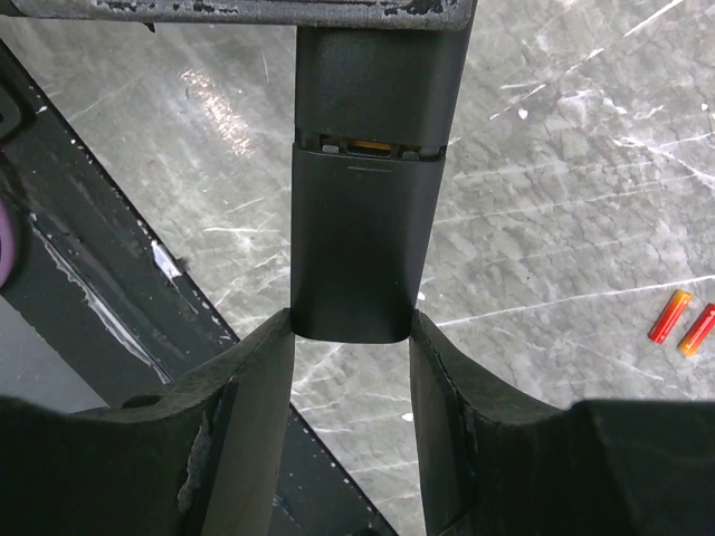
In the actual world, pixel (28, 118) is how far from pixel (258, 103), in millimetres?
approximately 148 millimetres

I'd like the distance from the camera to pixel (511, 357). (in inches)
approximately 13.6 inches

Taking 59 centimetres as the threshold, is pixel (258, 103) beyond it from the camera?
no

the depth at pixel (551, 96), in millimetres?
approximately 284 millimetres

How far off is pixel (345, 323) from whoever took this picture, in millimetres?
approximately 138 millimetres

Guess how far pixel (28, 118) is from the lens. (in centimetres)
approximately 27.9 centimetres

